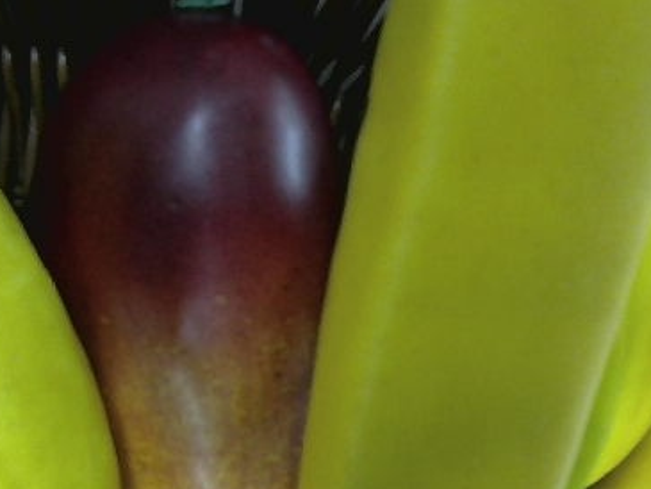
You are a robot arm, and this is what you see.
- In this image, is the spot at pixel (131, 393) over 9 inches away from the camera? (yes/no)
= no
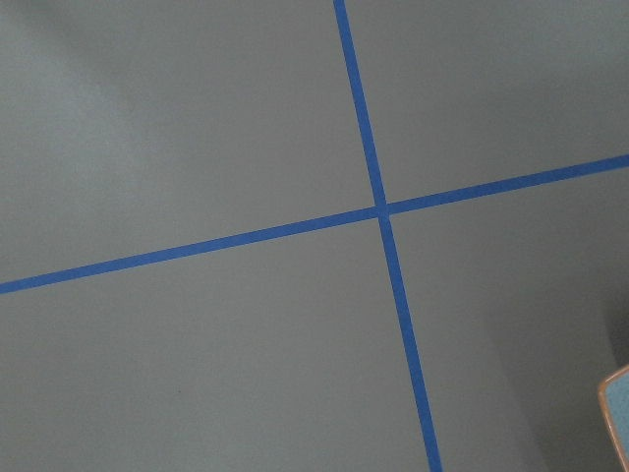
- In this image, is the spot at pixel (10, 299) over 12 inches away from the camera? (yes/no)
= yes
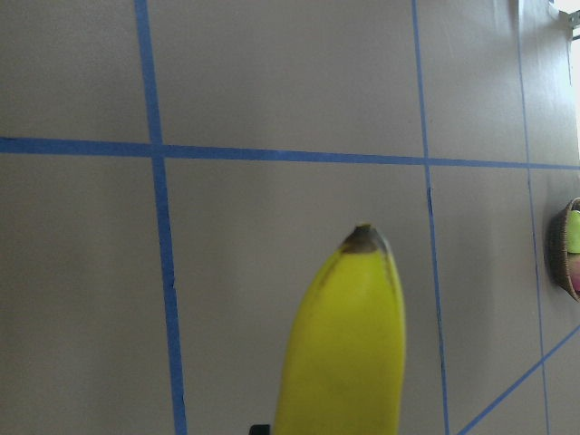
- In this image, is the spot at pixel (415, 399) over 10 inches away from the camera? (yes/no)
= yes
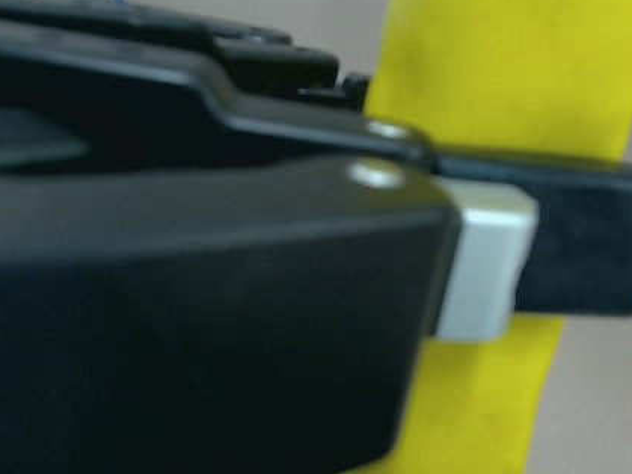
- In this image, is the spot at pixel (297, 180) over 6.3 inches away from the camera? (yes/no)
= no
